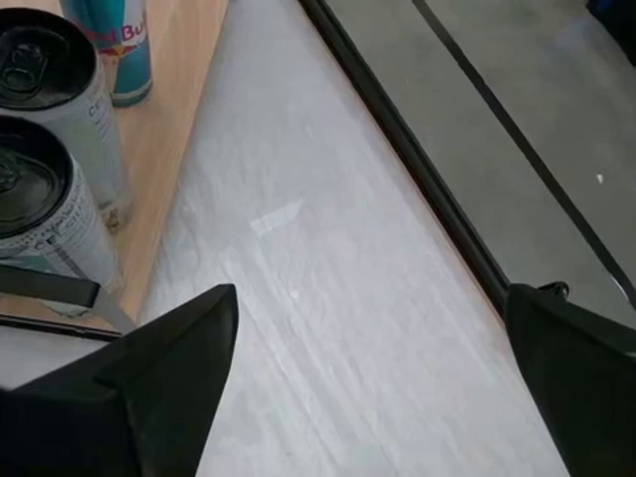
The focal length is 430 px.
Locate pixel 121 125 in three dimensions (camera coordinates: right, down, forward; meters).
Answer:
(-0.163, -0.094, 0.361)

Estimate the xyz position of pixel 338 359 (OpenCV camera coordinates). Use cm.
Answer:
(1.9, 10.9, 38.6)

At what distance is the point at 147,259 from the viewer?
324 millimetres

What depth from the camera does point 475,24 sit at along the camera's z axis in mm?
1979

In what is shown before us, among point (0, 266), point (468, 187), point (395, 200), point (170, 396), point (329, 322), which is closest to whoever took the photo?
point (170, 396)

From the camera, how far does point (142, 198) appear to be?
34.1 cm

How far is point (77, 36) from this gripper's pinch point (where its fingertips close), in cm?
19.7

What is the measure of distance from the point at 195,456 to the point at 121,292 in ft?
0.821

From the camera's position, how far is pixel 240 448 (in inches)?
13.40

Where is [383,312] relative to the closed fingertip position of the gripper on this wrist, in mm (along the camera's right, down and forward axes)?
(49, 53, 305)

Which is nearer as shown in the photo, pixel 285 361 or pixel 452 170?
pixel 285 361

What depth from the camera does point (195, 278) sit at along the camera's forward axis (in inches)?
14.86

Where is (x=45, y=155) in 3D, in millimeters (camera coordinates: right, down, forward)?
(-112, -34, 180)

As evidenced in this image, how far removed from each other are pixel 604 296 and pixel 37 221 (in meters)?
1.851

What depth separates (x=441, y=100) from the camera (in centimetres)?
173.7

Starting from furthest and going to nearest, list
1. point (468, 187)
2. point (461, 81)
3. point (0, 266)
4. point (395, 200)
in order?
point (461, 81), point (468, 187), point (395, 200), point (0, 266)

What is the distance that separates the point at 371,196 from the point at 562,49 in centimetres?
220.3

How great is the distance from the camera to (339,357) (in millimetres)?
387

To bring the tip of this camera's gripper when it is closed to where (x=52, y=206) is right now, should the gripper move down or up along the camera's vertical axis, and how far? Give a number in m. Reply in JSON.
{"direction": "up", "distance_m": 0.031}

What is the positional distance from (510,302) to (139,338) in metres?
0.083

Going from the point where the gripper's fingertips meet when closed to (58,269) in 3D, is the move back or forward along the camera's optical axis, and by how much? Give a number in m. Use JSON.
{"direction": "forward", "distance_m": 0.092}

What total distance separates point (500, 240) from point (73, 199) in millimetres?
1566

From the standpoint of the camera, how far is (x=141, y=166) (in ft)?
1.154

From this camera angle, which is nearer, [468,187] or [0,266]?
[0,266]

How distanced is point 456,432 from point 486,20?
2150 mm

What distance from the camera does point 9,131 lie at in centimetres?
17.9
